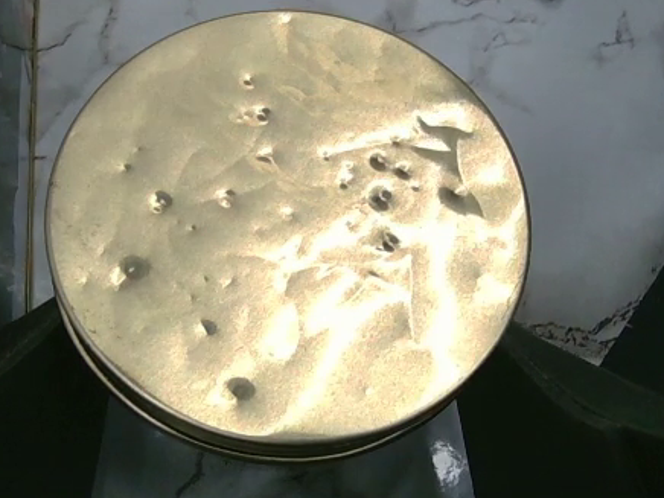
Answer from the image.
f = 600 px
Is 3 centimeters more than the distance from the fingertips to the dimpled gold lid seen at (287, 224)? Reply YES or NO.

NO.

